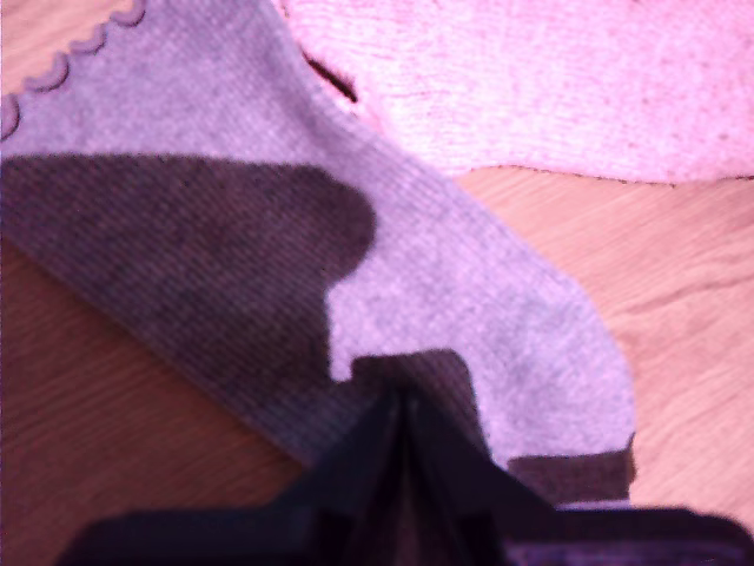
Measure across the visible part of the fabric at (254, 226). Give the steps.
True size ≈ 14.5 cm
Edge pixels: (70, 58), (510, 460)
Size in the image = sqrt((510 - 70)^2 + (460 - 58)^2) = 596 px
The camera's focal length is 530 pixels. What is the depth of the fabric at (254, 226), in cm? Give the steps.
Depth = focal length * true size / size in the image = 530 * 14.5 / 596 = 12.9 cm
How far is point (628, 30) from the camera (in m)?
0.160
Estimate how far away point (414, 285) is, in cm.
13.4
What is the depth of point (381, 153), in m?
0.135
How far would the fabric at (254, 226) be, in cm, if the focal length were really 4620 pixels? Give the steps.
Depth = focal length * true size / size in the image = 4620 * 14.5 / 596 = 112.4 cm
